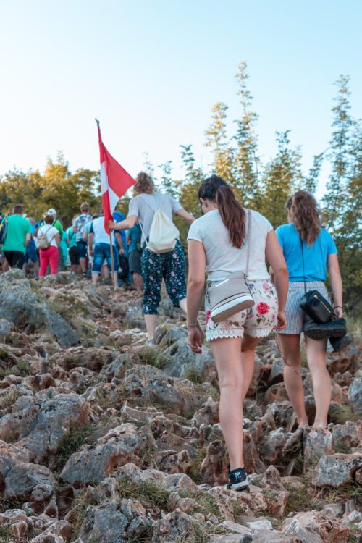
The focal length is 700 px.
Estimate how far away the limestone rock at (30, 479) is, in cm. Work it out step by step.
Opposite edges: (3, 491), (53, 473)
Actual size ≈ 30.6 cm
Size in the image = sqrt((53 - 3)^2 + (491 - 473)^2) = 53 px
Depth = focal length * actual size / size in the image = 700 * 30.6 / 53 = 404.2 cm
